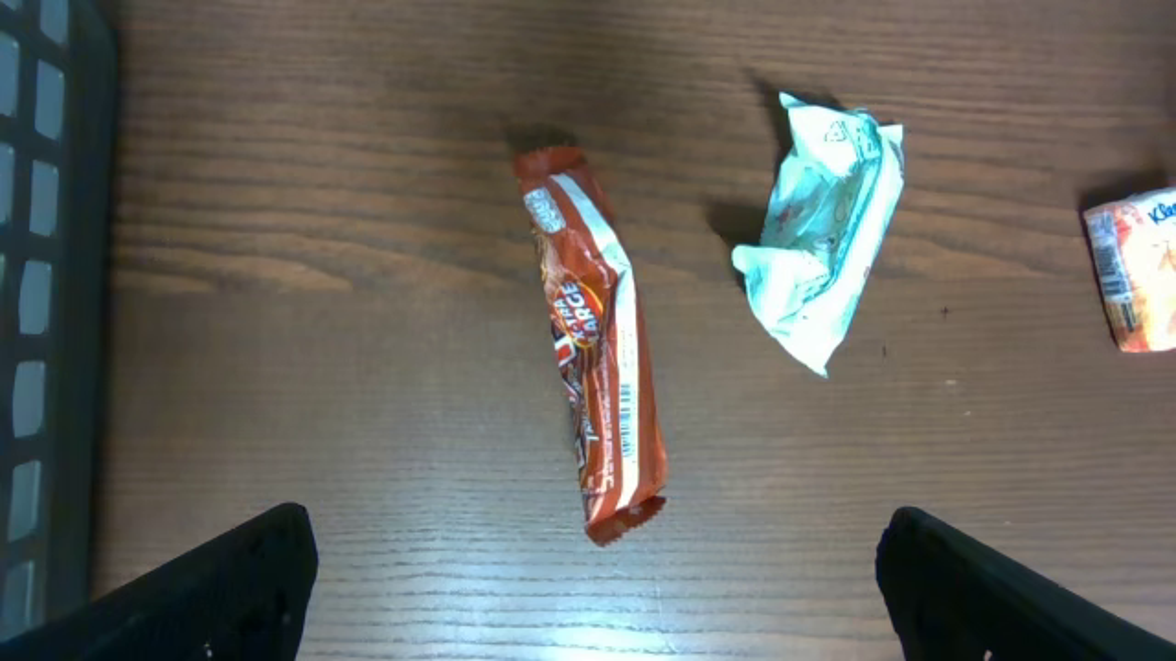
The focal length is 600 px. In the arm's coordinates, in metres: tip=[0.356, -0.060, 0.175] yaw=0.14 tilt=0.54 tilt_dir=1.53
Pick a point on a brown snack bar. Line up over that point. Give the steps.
Brown snack bar: pixel (590, 287)
Spot straight below the gripper: (548, 431)
Offset right in the image ≈ 0.017 m
Offset up in the image ≈ 0.064 m
Image right, in the arm's axes = (cos(yaw), sin(yaw)) = (cos(0.14), sin(0.14)) = (0.990, 0.140)
Image up, in the arm's axes = (-sin(yaw), cos(yaw)) = (-0.140, 0.990)
Move = offset right · image right + offset up · image up = 0.017 · (0.990, 0.140) + 0.064 · (-0.140, 0.990) = (0.008, 0.066) m
Target = tip + move = (0.356, -0.060) + (0.008, 0.066) = (0.364, 0.006) m
Distance to move = √(0.008² + 0.066²) = 0.066 m
Lined up already (within 0.02 m)? 0.066 ≥ 0.02, so no
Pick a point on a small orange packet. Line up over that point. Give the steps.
Small orange packet: pixel (1132, 223)
Spot straight below the gripper: (548, 431)
Offset right in the image ≈ 0.286 m
Offset up in the image ≈ 0.103 m
Image right, in the arm's axes = (cos(yaw), sin(yaw)) = (cos(0.14), sin(0.14)) = (0.990, 0.140)
Image up, in the arm's axes = (-sin(yaw), cos(yaw)) = (-0.140, 0.990)
Move = offset right · image right + offset up · image up = 0.286 · (0.990, 0.140) + 0.103 · (-0.140, 0.990) = (0.269, 0.142) m
Target = tip + move = (0.356, -0.060) + (0.269, 0.142) = (0.625, 0.082) m
Distance to move = √(0.269² + 0.142²) = 0.304 m
Lined up already (within 0.02 m)? 0.304 ≥ 0.02, so no
